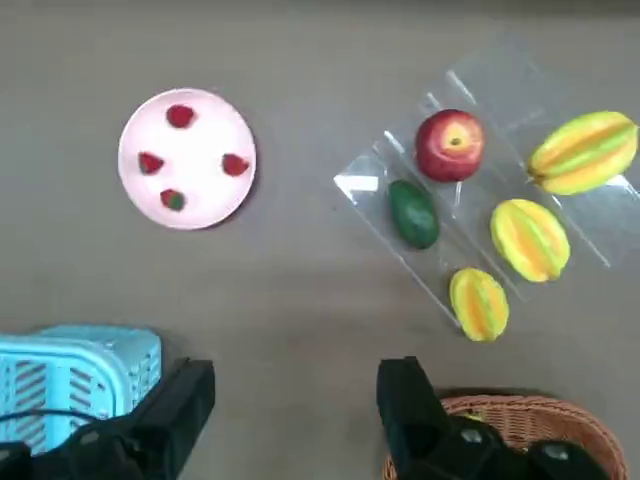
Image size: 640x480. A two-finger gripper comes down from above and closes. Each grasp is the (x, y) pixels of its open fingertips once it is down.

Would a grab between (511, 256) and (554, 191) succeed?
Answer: No

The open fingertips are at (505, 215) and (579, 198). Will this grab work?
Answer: No

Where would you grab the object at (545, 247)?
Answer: [[513, 278], [556, 215]]

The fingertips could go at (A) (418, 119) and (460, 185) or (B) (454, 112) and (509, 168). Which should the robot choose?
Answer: A

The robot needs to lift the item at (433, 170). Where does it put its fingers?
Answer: [[429, 112], [462, 184]]

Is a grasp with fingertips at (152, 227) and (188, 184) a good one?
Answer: Yes

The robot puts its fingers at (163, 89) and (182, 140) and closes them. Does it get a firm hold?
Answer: Yes

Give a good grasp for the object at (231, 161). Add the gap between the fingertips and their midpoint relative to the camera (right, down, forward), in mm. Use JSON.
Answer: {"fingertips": [[158, 91], [185, 139]], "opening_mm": 79, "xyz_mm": [-222, -188, 564]}

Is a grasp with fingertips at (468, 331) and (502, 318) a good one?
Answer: No

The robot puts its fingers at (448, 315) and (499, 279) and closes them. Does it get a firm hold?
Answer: No

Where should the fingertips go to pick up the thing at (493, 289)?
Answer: [[446, 300], [508, 301]]

